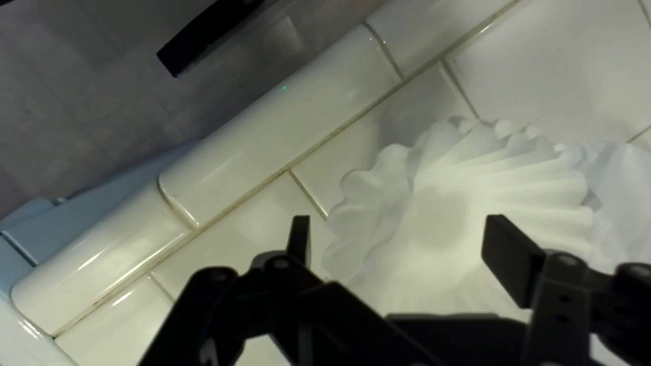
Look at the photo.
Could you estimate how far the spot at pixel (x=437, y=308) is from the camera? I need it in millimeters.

255mm.

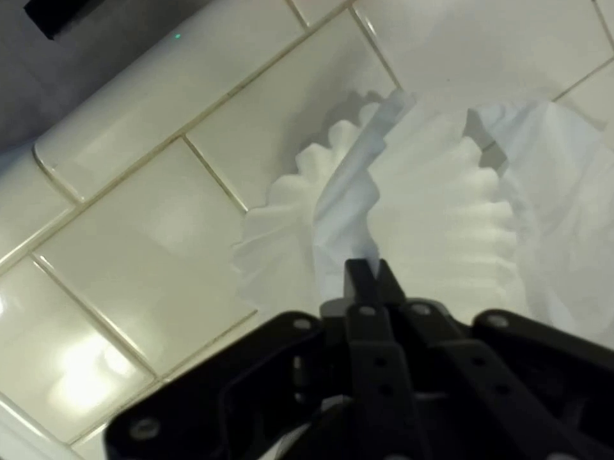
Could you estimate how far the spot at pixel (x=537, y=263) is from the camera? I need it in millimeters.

310mm.

